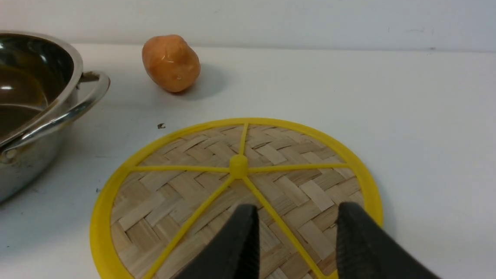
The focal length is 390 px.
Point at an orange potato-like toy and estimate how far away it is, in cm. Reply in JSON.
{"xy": [171, 62], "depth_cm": 43.2}
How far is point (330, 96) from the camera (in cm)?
46.2
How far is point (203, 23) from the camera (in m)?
0.56
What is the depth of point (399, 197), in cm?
32.7
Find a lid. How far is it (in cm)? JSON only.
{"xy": [195, 183], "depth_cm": 31.4}
